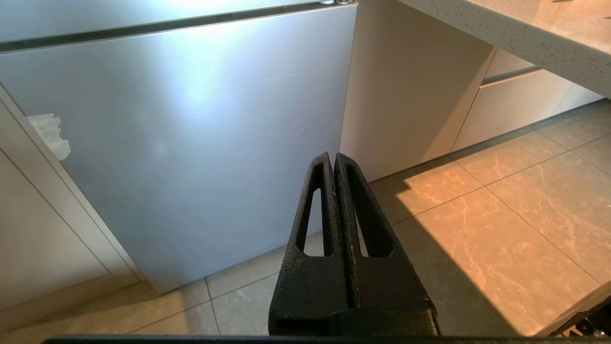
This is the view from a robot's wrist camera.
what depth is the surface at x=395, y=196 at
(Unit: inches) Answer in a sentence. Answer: In this image, the depth of the surface at x=395, y=196 is roughly 48.4 inches.
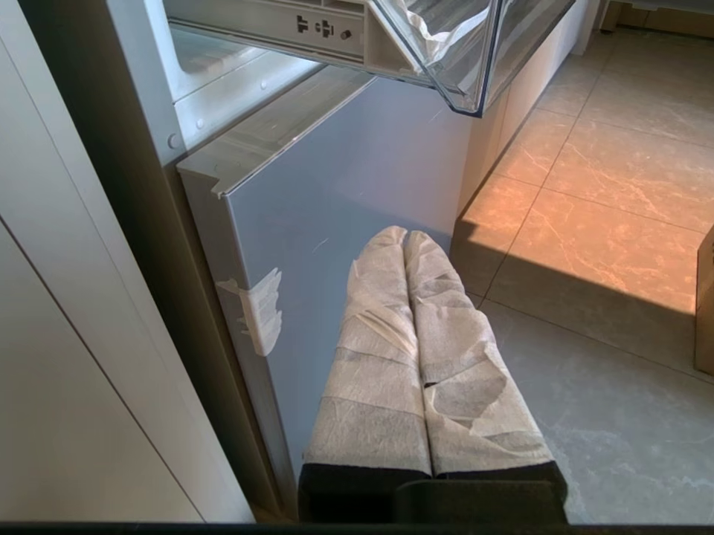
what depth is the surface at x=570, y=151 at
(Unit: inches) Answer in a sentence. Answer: In this image, the depth of the surface at x=570, y=151 is roughly 69.7 inches.
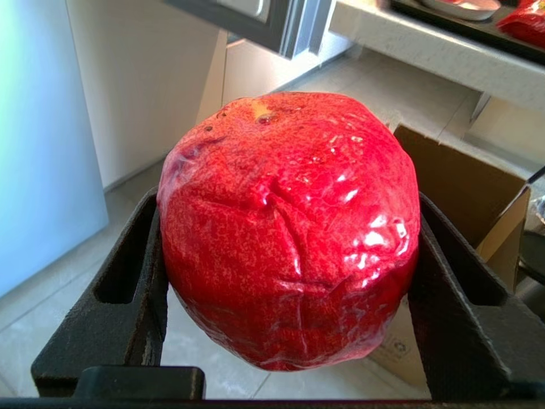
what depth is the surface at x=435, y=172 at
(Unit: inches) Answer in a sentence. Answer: In this image, the depth of the surface at x=435, y=172 is roughly 43.3 inches.
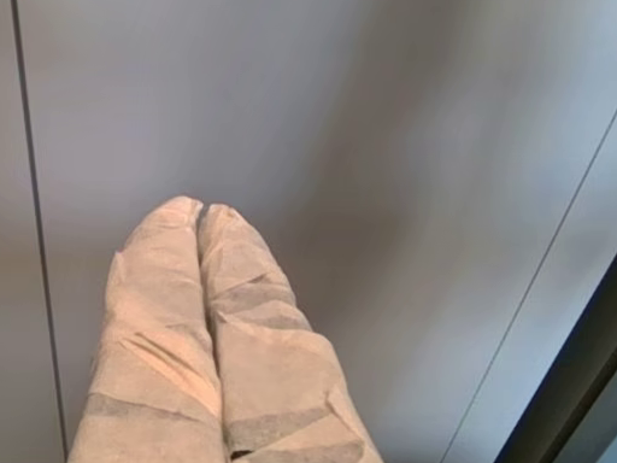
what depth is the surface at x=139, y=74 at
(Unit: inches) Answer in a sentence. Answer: In this image, the depth of the surface at x=139, y=74 is roughly 21.9 inches.
